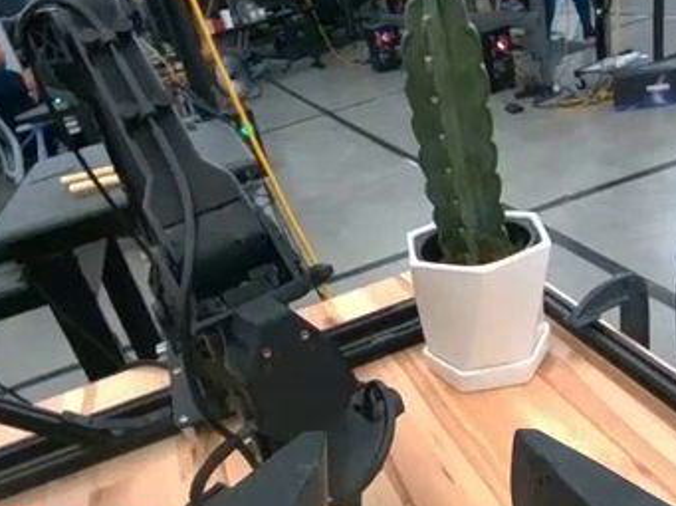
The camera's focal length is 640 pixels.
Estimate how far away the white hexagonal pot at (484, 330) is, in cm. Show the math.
True span ≈ 11.5 cm
Opposite edges: (421, 313), (543, 293)
Span in the image = √((543 - 421)² + (313 - 293)²) = 124 px
Depth = focal length · true span / span in the image = 640 · 11.5 / 124 = 59.4 cm
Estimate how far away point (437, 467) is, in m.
0.566
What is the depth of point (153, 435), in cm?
69.1
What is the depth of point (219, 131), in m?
1.317
